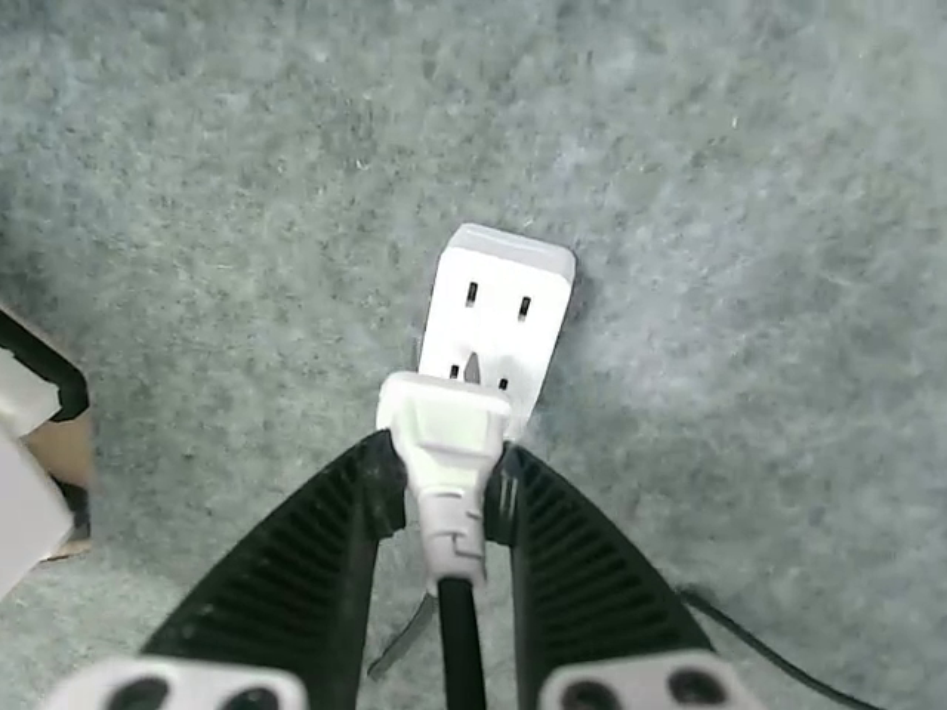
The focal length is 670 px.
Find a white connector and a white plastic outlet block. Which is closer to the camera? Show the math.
White connector: at (446, 422), depth ≈ 12.6 cm
White plastic outlet block: at (500, 295), depth ≈ 14.8 cm
Compare the depths: 12.6 < 14.8
Closer: white connector
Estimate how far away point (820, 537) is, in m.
0.187
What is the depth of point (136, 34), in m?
0.150
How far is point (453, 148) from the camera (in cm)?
15.1
